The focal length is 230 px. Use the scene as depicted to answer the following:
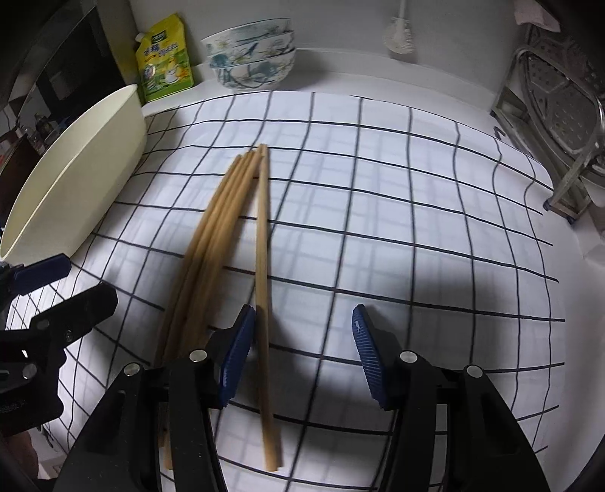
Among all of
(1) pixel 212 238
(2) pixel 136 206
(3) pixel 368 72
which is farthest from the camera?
(3) pixel 368 72

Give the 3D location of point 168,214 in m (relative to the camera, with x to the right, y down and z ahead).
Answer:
(-0.110, -0.036, 0.164)

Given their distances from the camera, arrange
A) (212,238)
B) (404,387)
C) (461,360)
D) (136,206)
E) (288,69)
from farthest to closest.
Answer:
(288,69) > (136,206) > (212,238) > (461,360) > (404,387)

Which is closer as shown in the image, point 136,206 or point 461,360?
point 461,360

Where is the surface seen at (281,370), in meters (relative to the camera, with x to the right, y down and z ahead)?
(-0.012, 0.060, 0.114)

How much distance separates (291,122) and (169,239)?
0.507 feet

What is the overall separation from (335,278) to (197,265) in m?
0.086

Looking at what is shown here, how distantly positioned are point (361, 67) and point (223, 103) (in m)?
0.226

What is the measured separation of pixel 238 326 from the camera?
0.097 meters

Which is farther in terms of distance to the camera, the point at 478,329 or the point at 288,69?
the point at 288,69

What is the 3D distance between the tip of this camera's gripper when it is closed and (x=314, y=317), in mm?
7

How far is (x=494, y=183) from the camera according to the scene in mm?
160

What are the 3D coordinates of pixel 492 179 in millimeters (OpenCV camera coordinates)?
(182, -76, 160)

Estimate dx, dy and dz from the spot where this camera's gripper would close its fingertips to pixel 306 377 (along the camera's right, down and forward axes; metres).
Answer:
(0.000, 0.026, -0.018)

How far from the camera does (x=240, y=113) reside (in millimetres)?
206

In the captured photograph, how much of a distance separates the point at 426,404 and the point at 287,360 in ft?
0.259

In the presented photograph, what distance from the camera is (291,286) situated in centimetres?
13.4

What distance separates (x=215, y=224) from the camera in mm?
150

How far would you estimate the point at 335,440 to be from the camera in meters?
0.095

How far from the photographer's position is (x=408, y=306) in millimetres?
124

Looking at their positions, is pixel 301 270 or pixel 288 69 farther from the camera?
pixel 288 69

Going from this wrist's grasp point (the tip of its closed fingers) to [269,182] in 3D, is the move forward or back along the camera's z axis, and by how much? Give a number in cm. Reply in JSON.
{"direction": "forward", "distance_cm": 4.1}

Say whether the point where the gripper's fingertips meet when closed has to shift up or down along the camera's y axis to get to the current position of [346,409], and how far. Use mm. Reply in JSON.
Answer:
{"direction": "down", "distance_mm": 43}

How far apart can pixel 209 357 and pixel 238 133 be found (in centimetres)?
20.9

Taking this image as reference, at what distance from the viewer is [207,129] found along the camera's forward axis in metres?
0.208

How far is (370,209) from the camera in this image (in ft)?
0.509

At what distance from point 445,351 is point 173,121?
0.358 metres
